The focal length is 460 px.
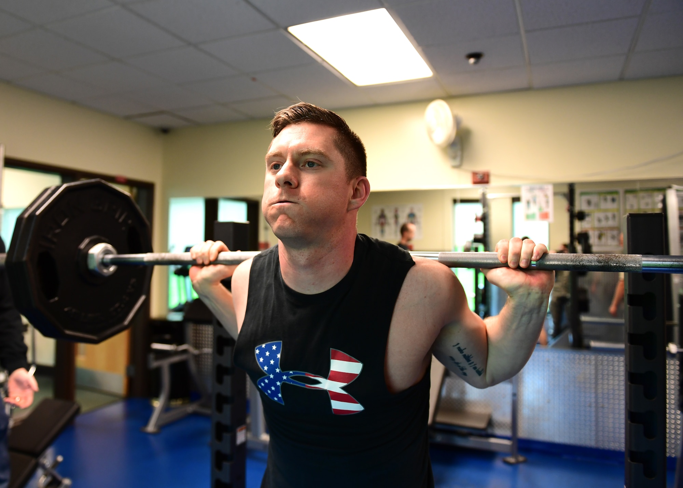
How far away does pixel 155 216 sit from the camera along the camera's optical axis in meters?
4.74

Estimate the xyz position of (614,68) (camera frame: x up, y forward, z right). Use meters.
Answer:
(1.14, 3.01, 1.77)

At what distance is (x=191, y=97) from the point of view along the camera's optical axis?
3.75 meters

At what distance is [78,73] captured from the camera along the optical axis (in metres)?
3.22

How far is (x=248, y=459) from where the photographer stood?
10.7 feet

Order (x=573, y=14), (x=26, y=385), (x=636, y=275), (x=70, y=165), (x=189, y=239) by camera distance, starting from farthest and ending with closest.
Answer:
(x=189, y=239)
(x=70, y=165)
(x=573, y=14)
(x=26, y=385)
(x=636, y=275)

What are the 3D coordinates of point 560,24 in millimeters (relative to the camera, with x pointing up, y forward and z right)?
(1155, 2436, 1149)

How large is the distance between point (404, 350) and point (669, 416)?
9.73ft

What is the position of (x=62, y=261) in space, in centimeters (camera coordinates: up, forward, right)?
(-5, 135, -81)

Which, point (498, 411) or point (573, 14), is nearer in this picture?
point (573, 14)

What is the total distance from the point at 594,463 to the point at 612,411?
1.23 feet

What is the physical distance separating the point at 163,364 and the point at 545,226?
325 cm

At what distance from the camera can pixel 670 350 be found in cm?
250

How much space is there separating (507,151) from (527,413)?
1928 millimetres

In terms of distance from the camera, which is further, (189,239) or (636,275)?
(189,239)

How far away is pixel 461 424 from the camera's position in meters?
3.29

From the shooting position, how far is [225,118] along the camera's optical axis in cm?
433

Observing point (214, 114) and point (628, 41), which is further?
point (214, 114)

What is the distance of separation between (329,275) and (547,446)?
3.07 metres

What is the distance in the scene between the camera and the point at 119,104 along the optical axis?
391cm

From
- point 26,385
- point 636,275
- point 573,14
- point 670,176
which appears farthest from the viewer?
point 670,176

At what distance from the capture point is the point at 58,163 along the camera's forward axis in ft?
12.3

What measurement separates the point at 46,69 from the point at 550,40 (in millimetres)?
3222
